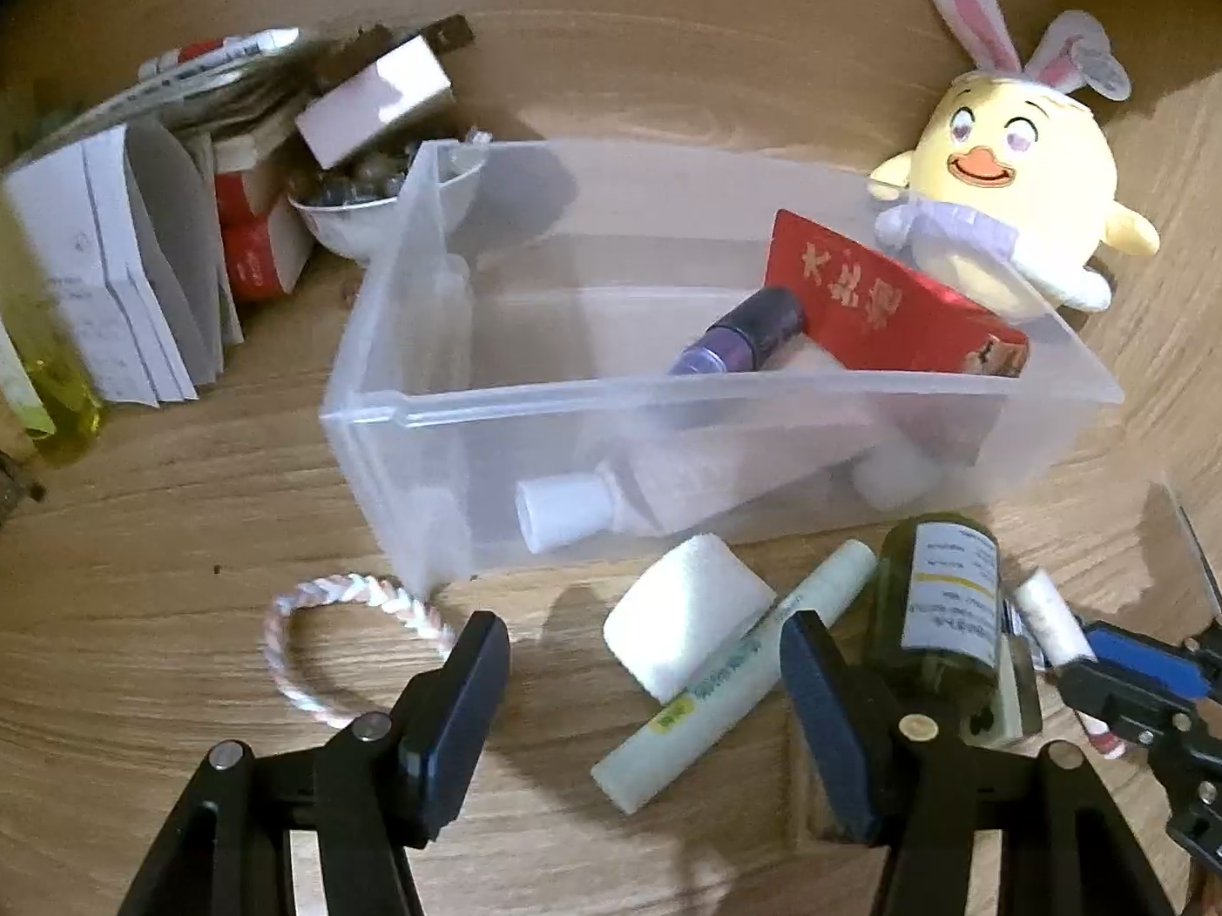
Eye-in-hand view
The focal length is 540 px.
### Should someone behind the camera, looking the same way, grab the red packet at pixel (875, 314) with their right or left hand to avoid reaching across their body?
right

### Suppose both were swapped for identical balls at the same spots. Which ball would appear larger, the red packet at pixel (875, 314) or the white tube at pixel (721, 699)?
the white tube

### Would turning the camera left swing it away from or toward the red packet at pixel (875, 314)?
away from

